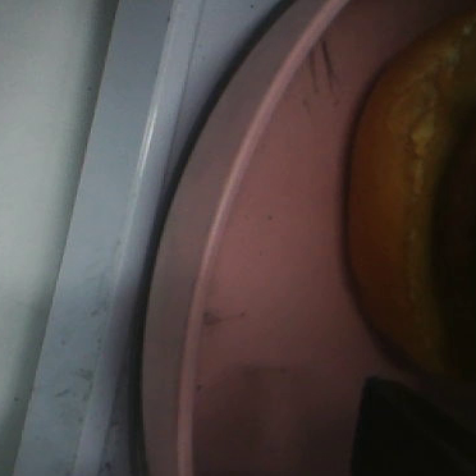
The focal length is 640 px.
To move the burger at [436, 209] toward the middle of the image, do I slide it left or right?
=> Left.
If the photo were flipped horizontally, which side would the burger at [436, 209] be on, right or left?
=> Left.
